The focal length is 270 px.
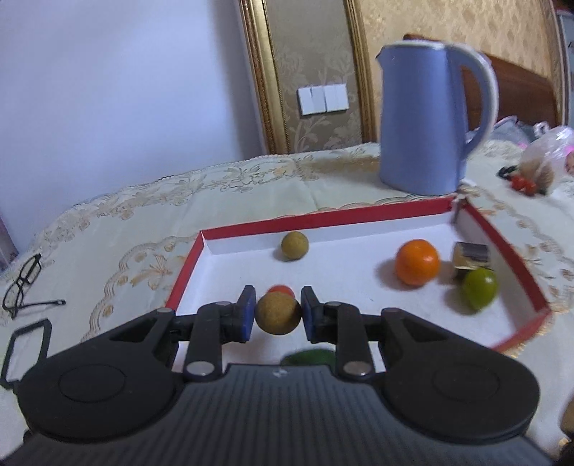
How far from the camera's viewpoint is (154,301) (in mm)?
256

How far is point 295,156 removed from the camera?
1.982 feet

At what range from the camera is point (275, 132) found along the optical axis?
0.81 metres

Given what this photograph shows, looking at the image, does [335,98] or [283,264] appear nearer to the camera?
[283,264]

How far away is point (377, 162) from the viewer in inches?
19.59

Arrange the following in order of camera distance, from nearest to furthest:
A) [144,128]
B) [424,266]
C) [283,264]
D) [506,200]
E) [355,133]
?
[424,266], [283,264], [506,200], [144,128], [355,133]

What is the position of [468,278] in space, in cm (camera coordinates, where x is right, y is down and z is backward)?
(16.0, 4.3, -18.3)

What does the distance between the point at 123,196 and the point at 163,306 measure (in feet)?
1.46

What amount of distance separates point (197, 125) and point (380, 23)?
80.0 cm

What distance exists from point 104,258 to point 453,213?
1.620 ft

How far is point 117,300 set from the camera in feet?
0.86

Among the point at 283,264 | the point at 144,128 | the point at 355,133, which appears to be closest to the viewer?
the point at 283,264

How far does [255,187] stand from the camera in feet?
1.55

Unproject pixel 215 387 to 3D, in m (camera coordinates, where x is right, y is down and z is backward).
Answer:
(-0.015, 0.038, -0.054)

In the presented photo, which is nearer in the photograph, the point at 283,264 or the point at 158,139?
the point at 283,264

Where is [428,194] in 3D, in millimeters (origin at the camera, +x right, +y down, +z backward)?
(226, -50, -361)

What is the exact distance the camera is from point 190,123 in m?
0.82

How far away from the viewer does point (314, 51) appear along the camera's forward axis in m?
0.72

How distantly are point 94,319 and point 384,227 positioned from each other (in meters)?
0.35

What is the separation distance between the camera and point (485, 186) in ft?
1.17

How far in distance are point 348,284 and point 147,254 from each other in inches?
10.49

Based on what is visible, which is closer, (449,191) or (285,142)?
(449,191)

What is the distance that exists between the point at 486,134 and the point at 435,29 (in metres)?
1.00
